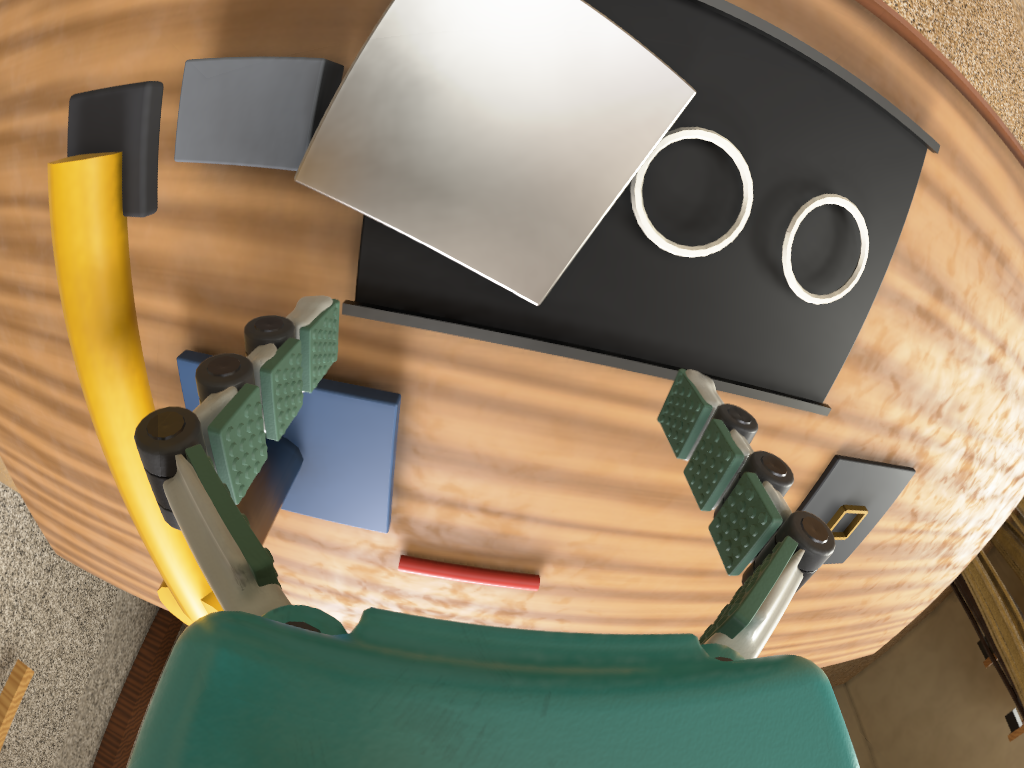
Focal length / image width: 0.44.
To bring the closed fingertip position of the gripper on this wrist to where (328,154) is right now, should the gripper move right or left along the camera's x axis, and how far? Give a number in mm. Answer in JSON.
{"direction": "left", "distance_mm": 82}

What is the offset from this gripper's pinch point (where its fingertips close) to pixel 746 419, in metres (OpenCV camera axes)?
(0.073, 0.018, -0.024)

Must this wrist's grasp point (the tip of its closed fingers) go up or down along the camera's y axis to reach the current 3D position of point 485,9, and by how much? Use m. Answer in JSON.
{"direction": "up", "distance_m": 0.152}

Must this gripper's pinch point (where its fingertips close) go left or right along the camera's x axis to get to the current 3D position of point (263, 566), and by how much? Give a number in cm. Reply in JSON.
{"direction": "left", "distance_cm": 3.6}

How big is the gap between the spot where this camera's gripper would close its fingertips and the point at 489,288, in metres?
0.109

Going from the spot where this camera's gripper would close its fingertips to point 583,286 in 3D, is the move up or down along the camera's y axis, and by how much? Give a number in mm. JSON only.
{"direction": "up", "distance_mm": 47}

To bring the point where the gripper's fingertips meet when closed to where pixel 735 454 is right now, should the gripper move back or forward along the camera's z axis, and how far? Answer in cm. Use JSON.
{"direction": "back", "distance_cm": 3.9}

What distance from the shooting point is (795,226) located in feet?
0.701

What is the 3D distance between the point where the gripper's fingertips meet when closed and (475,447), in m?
0.181

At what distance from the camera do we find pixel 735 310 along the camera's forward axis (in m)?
0.253

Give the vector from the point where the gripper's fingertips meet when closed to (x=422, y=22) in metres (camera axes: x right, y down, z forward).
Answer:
(-0.037, -0.146, -0.003)

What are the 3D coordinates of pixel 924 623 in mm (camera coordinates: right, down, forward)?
(4017, 2332, 2632)

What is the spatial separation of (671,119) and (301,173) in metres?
0.175

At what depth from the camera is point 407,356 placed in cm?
28.3

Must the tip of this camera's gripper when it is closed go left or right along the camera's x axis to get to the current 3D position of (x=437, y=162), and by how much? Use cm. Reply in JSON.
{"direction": "left", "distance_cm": 3.3}

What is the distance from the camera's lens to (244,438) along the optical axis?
0.086 m

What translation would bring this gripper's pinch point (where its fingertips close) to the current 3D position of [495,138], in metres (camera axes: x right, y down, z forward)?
(-0.006, -0.102, 0.031)

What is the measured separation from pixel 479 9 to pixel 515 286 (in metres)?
0.136

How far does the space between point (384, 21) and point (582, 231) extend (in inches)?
5.39

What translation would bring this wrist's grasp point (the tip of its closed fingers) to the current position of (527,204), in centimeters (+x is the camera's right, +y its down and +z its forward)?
(0.8, -7.7, 5.1)
